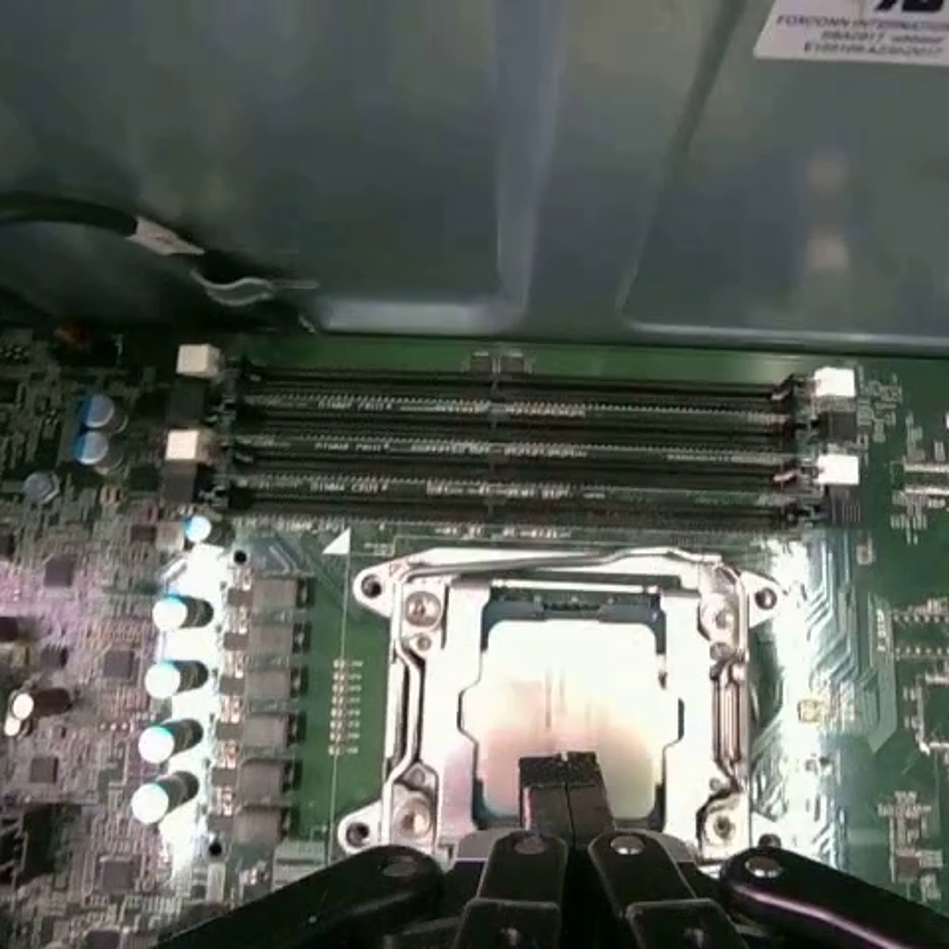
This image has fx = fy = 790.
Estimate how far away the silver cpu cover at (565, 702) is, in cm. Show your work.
Actual size ≈ 8.3 cm
Opposite edges: (388, 702), (750, 702)
Size in pixels = 750 - 388 = 362 px
Distance = focal length · actual size / size in pixels = 790 · 8.3 / 362 = 18.1 cm
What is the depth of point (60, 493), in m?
0.189
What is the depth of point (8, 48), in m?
0.107
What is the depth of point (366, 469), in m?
0.190
